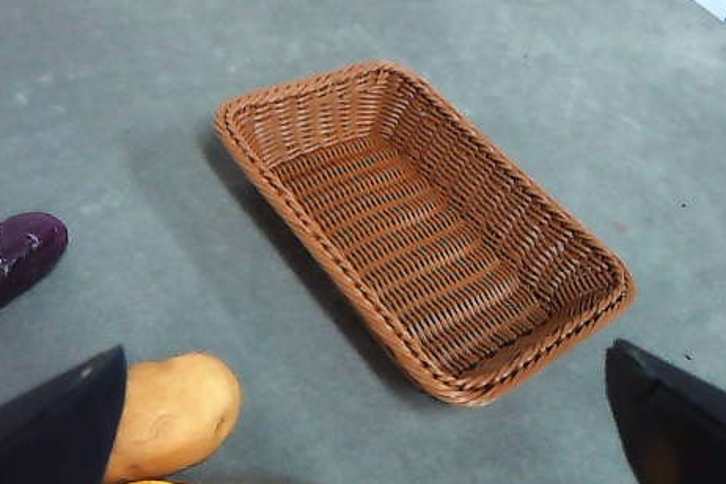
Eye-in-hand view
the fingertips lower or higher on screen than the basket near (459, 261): lower
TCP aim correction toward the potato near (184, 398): left: 0.096 m, down: 0.145 m
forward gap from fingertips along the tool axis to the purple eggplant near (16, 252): 0.290 m
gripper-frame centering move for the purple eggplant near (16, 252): left: 0.216 m, down: 0.099 m
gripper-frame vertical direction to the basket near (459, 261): down
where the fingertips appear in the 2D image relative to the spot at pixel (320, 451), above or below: above
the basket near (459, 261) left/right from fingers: right: 0.070 m
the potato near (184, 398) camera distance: 0.374 m
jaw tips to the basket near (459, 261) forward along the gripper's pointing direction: 0.391 m
